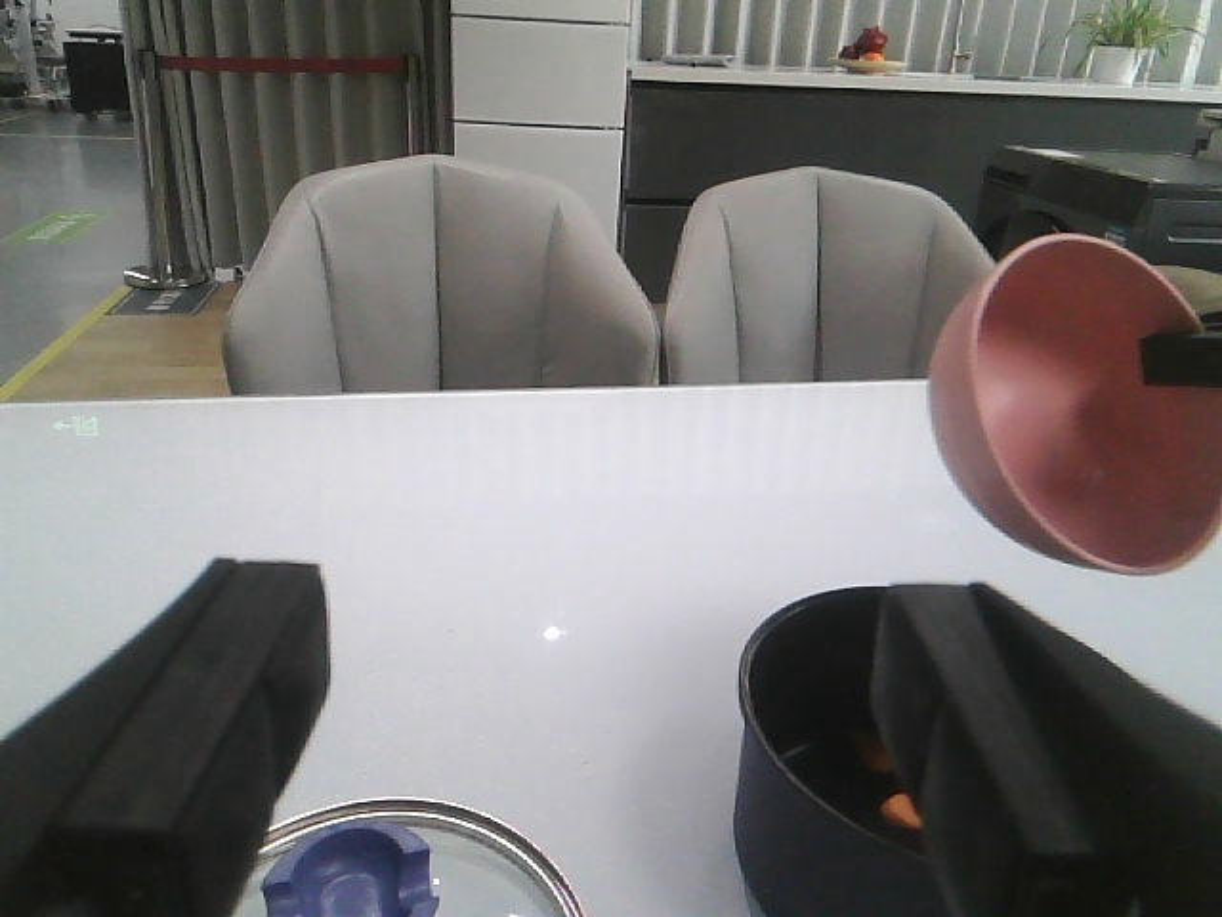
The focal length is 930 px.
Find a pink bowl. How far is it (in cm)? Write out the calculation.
Position in the image: (1093, 463)
Opposite edges: (1075, 235), (1075, 562)
Span in the image = 562 - 235 = 327 px
Real span ≈ 12.7 cm
Depth = focal length · real span / span in the image = 930 · 12.7 / 327 = 36.1 cm
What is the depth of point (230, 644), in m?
0.083
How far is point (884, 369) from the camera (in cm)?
124.3
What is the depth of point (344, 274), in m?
1.085
